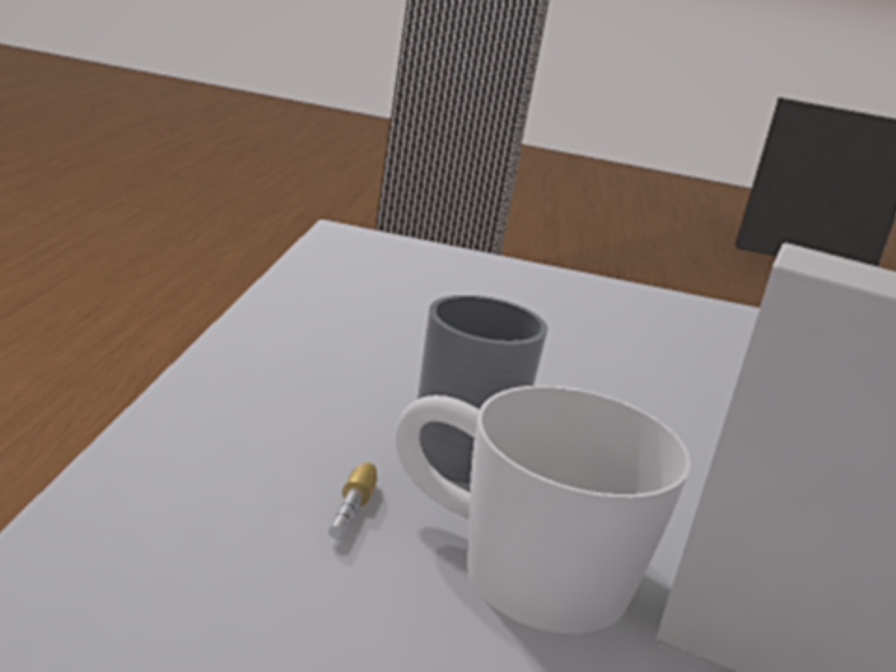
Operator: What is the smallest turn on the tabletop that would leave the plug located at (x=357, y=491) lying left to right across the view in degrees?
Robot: 80
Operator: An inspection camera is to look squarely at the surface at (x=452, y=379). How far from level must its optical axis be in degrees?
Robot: 2
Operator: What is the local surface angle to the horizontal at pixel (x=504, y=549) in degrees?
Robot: 83
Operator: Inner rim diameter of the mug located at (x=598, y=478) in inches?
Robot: 3.0
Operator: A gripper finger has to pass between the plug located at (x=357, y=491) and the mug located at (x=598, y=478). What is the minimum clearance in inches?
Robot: 0.7
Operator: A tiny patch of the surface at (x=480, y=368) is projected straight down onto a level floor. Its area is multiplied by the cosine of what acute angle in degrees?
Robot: 89
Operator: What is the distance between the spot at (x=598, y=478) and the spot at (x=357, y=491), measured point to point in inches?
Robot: 3.9
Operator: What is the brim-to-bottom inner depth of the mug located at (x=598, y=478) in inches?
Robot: 2.4
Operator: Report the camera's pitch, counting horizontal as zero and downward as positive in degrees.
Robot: 23
